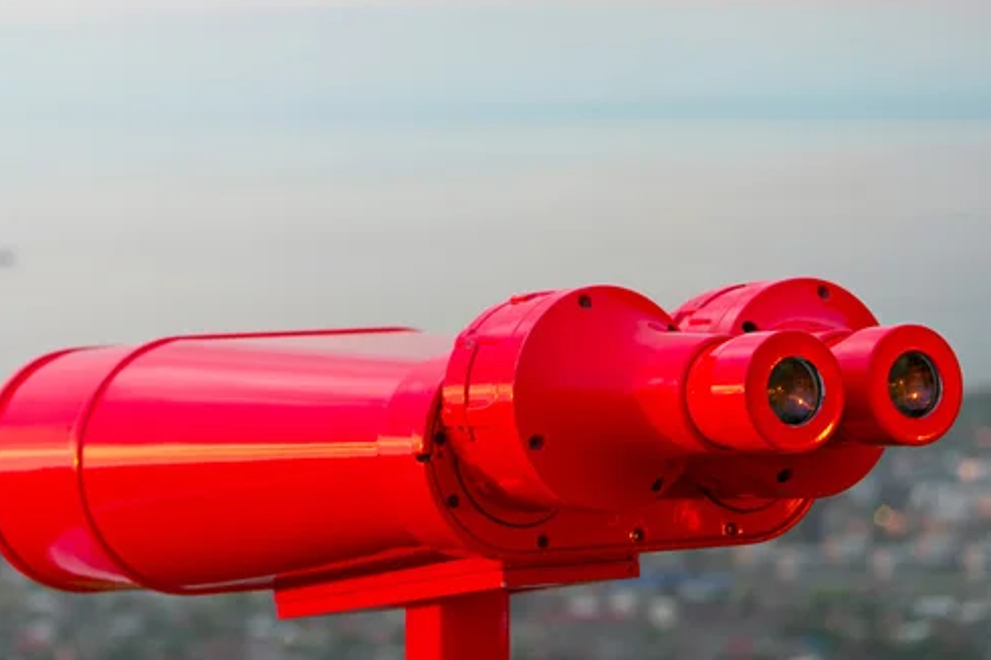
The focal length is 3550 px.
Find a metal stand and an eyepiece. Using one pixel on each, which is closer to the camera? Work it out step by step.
Metal stand: at (459, 628), depth ≈ 216.6 cm
Eyepiece: at (767, 392), depth ≈ 189.2 cm
Comparison: 189.2 < 216.6
Closer: eyepiece
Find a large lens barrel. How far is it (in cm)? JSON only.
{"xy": [206, 459], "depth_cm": 213.6}
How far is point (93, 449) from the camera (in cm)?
221.5
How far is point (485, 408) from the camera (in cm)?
194.9
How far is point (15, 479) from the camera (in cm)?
228.2
